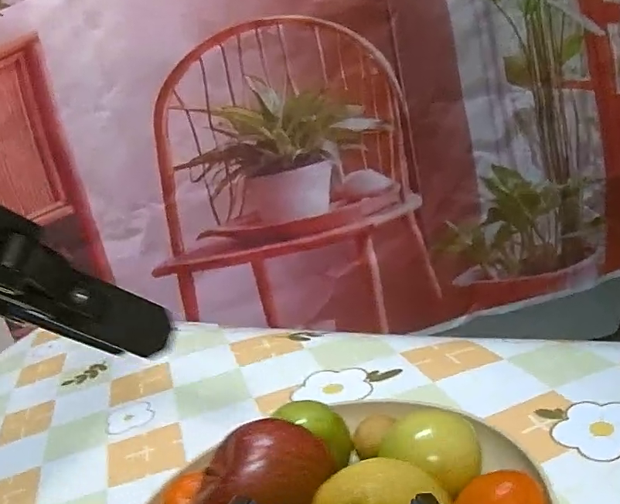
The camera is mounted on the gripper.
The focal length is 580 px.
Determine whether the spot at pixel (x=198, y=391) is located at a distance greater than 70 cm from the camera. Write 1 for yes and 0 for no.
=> 0
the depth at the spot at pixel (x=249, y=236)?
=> 94.2 cm
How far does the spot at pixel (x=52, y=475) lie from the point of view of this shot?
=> 35.0 cm
